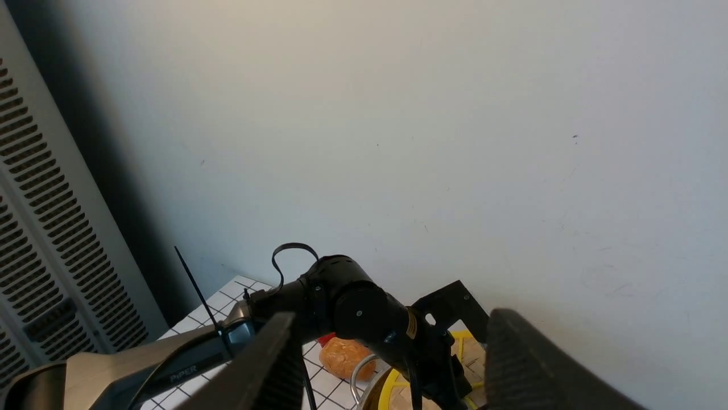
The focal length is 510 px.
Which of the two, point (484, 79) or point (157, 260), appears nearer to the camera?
point (484, 79)

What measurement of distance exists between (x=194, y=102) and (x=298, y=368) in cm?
87.7

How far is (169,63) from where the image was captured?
0.891 m

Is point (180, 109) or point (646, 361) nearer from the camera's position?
point (646, 361)

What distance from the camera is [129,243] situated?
1.410 metres

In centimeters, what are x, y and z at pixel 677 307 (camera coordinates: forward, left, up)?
(58.9, -34.4, -10.6)

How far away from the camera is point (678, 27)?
17.76 inches

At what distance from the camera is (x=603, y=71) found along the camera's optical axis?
50.4 cm

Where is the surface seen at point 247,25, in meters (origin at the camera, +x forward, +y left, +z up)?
(0.740, 0.182, 0.269)

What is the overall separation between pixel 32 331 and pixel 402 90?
0.873 m

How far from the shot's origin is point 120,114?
3.558 feet

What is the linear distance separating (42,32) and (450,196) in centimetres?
95.1

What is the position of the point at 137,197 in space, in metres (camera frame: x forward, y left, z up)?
(1.250, 0.573, 0.040)

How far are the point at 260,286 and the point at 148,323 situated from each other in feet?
1.186

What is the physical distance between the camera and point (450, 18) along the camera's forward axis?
1.845 feet

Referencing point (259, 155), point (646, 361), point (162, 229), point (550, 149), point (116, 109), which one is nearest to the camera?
point (550, 149)

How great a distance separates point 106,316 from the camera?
1147mm

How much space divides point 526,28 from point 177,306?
1.248 metres

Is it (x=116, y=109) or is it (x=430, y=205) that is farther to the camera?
(x=116, y=109)

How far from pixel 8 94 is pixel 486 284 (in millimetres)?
881

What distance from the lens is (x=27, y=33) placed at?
3.672 ft

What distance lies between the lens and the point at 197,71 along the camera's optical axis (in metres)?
0.861

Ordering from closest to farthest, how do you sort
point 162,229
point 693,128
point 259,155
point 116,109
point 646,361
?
point 693,128 < point 646,361 < point 259,155 < point 116,109 < point 162,229
